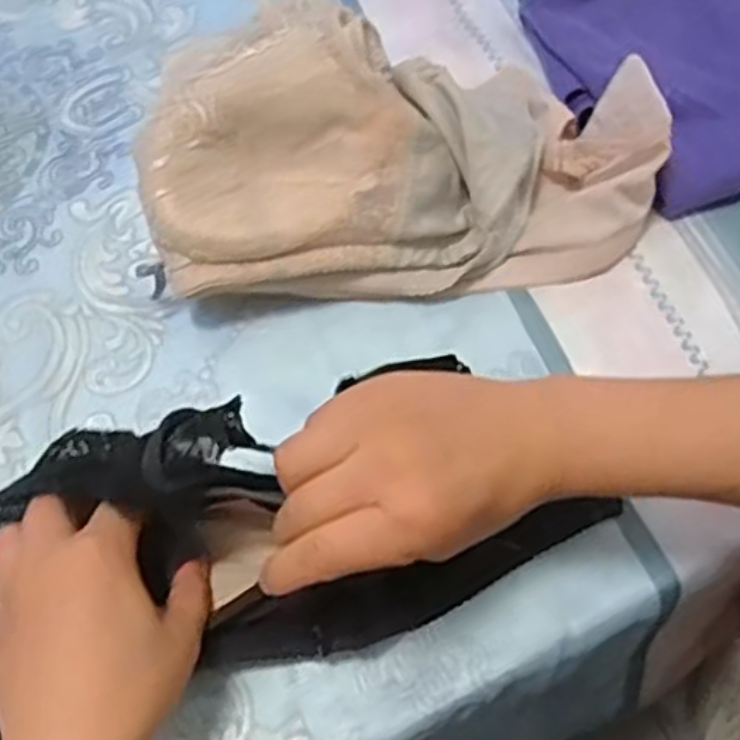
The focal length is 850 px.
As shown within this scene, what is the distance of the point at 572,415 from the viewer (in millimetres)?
348

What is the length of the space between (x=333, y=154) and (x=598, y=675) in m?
0.332

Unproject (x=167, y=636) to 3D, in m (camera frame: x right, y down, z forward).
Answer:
(-0.081, 0.106, 0.345)

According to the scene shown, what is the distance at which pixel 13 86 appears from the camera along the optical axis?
23.17 inches

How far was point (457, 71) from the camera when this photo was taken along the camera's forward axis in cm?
58.3

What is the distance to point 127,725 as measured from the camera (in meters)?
0.318

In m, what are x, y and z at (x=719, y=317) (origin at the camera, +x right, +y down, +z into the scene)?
(0.199, -0.030, 0.479)

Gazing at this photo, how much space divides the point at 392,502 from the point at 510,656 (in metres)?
0.136

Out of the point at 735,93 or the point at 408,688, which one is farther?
the point at 735,93

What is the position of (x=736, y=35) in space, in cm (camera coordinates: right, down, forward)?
(23.6, -21.5, 53.6)

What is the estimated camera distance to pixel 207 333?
1.611 feet

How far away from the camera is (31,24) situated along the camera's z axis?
2.023 ft

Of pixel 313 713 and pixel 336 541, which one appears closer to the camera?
pixel 336 541

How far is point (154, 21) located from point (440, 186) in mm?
281

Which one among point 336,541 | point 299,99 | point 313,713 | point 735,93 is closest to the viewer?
point 336,541

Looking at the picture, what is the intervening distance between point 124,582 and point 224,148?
0.233 meters

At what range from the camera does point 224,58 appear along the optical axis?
455 mm

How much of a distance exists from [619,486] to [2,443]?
12.38 inches

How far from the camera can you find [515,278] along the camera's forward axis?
1.635 ft

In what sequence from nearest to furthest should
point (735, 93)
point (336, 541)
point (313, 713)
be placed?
1. point (336, 541)
2. point (313, 713)
3. point (735, 93)

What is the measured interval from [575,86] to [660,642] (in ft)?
1.134

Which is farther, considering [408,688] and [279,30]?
[279,30]

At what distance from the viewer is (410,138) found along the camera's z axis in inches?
18.39
